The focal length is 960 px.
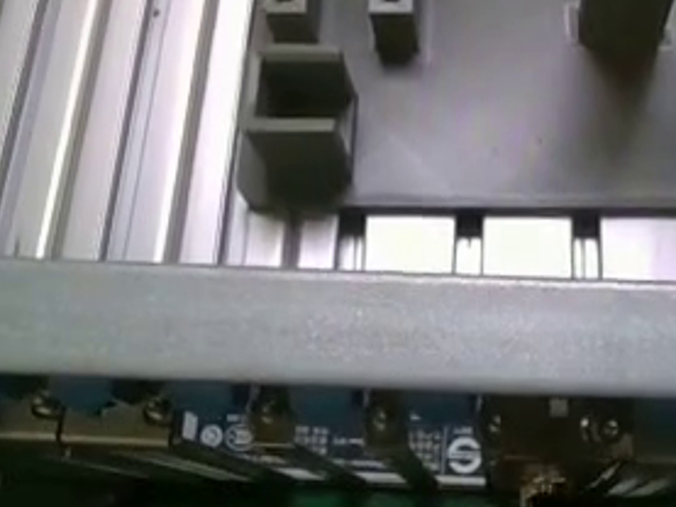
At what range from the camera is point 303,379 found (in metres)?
0.138

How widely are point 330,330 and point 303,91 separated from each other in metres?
0.187

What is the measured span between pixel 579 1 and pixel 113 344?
249 mm

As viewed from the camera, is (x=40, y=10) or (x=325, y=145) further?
(x=40, y=10)

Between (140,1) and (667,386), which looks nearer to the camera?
(667,386)

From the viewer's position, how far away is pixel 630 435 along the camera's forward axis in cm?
16.8

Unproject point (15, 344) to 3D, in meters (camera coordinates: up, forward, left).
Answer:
(-0.012, 0.145, 0.044)

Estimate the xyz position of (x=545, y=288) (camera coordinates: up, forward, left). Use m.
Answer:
(-0.005, 0.135, -0.029)

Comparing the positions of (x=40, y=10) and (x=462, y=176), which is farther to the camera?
(x=40, y=10)

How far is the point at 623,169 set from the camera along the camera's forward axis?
0.315 m

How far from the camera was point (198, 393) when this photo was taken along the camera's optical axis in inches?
6.69

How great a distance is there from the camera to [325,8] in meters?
0.344

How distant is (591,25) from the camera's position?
32.0 centimetres

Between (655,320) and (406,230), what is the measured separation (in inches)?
7.58

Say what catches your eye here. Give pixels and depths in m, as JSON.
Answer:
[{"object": "gray parts holder", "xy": [528, 120], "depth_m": 0.325}, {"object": "case wall", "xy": [330, 293], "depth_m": 0.140}]

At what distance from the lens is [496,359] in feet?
0.439

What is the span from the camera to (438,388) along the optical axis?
0.135 metres

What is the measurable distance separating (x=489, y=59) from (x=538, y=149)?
38mm
